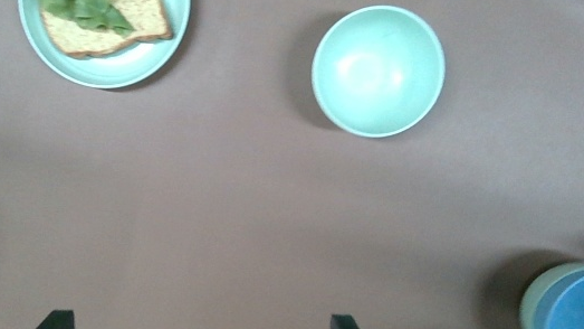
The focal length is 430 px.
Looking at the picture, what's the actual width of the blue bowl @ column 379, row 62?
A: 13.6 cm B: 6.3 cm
A
